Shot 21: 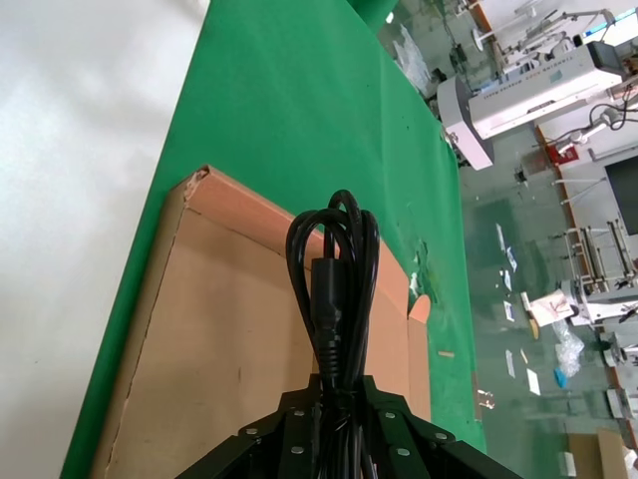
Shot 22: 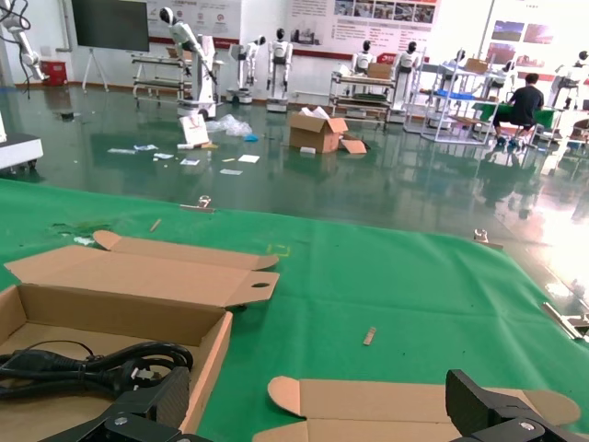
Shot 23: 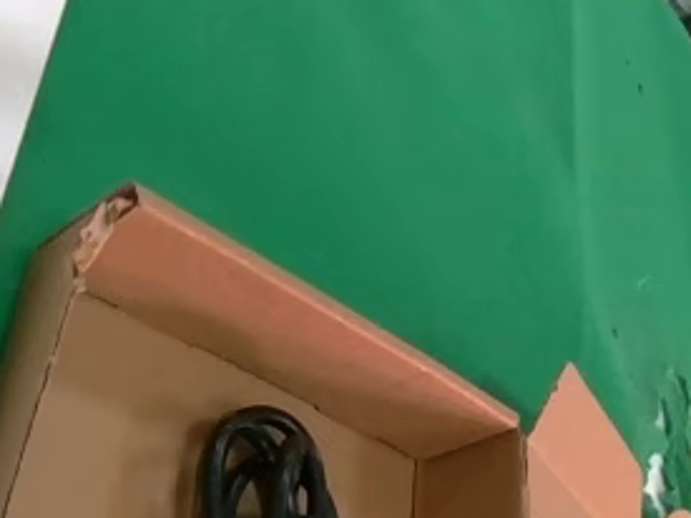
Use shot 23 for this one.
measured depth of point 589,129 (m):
0.60
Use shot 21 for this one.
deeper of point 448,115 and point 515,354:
point 515,354
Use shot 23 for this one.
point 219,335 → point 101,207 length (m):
0.07
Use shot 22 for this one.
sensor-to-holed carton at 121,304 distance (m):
0.40
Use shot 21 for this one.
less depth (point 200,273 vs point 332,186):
point 200,273
